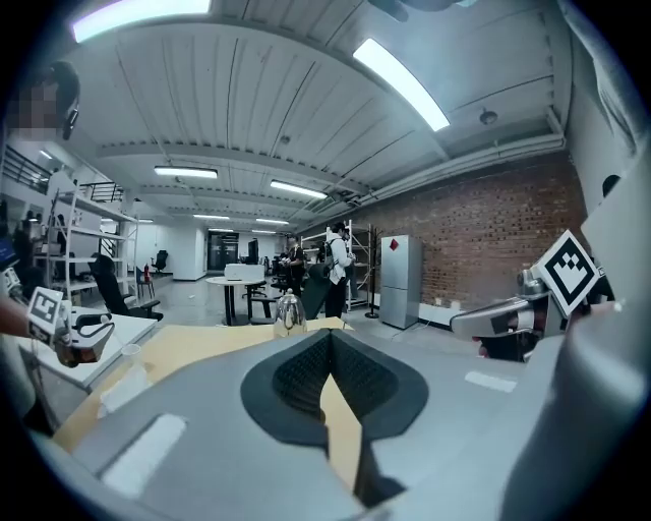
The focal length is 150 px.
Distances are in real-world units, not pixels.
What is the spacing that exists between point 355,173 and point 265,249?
3889 mm

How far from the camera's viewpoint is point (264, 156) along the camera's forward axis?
2210 millimetres

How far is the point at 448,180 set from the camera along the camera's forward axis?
205.5 centimetres

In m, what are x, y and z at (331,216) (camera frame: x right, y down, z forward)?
(0.102, -1.305, 4.886)

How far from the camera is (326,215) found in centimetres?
494.1

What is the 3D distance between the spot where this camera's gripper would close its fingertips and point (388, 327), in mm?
2695

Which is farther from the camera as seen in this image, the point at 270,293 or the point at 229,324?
the point at 270,293

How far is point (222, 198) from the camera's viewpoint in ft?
11.321

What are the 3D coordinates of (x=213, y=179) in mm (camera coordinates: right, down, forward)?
(-2587, -1733, 2776)

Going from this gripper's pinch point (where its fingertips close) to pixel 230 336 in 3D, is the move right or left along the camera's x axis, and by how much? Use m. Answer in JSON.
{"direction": "left", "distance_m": 0.466}

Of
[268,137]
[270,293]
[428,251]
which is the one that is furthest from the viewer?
[270,293]

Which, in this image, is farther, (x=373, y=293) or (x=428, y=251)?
(x=373, y=293)

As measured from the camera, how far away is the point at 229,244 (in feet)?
15.922

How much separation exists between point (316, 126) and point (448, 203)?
2.335 meters

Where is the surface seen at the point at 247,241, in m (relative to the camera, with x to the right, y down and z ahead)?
(-2.717, -0.498, 4.846)

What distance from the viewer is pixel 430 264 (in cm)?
237.7

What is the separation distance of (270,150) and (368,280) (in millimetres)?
3254

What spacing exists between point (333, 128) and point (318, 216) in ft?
11.438

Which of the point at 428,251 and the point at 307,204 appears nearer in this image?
the point at 428,251

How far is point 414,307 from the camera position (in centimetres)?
236.0

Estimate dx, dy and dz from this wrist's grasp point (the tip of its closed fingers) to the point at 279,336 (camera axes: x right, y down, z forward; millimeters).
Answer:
(-217, 290, 488)

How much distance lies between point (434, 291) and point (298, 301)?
2.579 m

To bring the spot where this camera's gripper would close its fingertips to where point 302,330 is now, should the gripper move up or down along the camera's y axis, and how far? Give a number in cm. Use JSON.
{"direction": "down", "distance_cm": 27.6}

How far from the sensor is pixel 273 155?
2.247m

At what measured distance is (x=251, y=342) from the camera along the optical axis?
584 mm

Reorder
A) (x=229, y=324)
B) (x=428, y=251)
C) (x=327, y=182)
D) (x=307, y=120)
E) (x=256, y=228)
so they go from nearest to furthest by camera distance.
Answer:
(x=307, y=120), (x=229, y=324), (x=428, y=251), (x=327, y=182), (x=256, y=228)

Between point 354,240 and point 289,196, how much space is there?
2.205 meters
